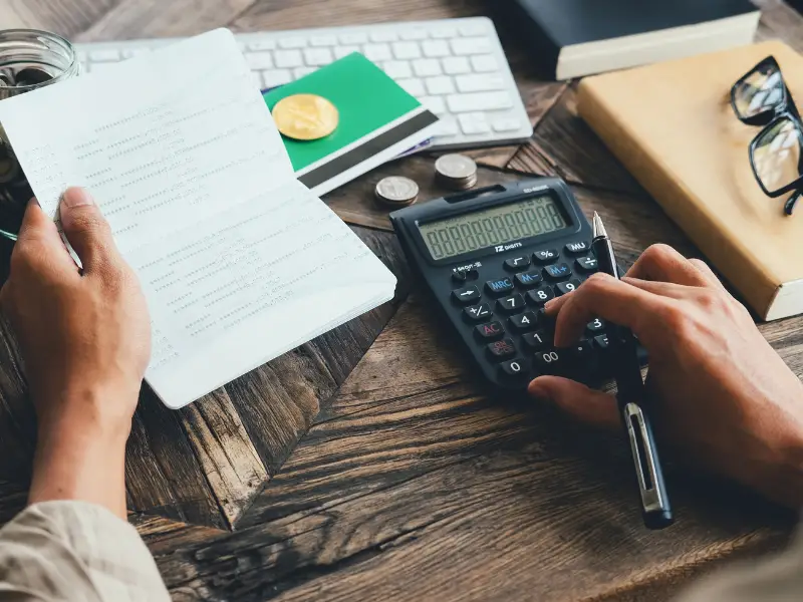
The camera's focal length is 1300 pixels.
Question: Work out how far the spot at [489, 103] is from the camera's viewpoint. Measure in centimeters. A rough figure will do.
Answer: 73 cm.

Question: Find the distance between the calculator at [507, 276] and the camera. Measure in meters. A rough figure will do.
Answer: 0.63 m.

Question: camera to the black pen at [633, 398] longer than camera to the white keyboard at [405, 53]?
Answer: Nope.

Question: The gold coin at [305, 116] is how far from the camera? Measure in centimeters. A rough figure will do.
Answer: 69 cm.

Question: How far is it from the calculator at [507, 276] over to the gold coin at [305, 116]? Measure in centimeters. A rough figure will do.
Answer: 15 cm.

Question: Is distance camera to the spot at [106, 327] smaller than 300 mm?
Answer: Nope.

